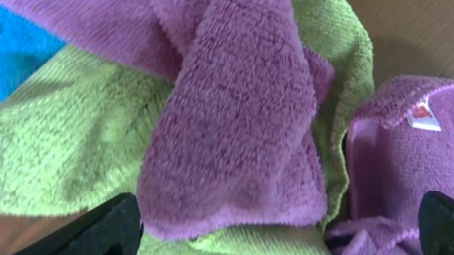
1. The blue cloth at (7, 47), left or right of the fingertips, and how much? A rough figure will do.
I'd say 13 cm to the left.
2. left or right to line up w/ the white tag?
Easy: right.
3. How far must you still advance to be level with the white tag? A rough figure will do.
Close to 8 cm.
